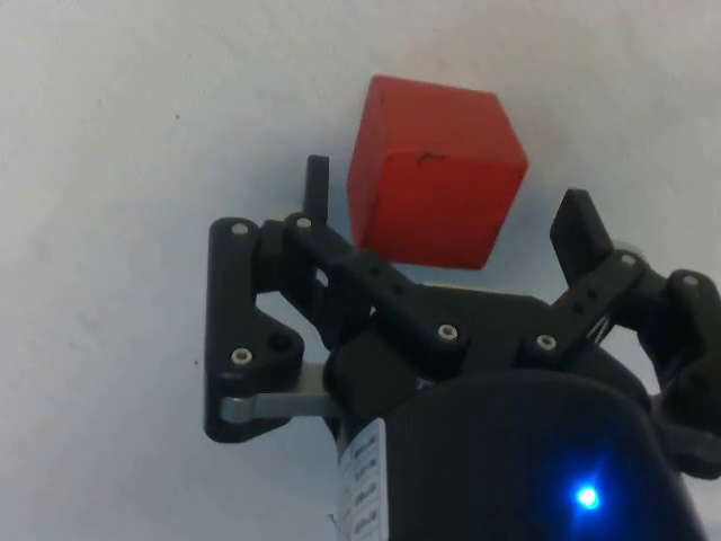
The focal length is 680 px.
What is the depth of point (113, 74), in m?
0.244
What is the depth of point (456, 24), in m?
0.245
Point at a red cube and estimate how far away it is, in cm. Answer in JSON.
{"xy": [439, 163], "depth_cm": 22.2}
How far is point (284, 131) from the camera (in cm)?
26.6
